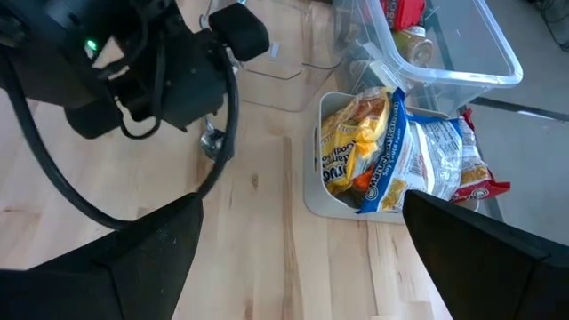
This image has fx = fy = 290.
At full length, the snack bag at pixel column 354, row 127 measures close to 11.6 cm.
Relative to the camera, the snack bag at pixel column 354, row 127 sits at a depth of 30.9 cm.
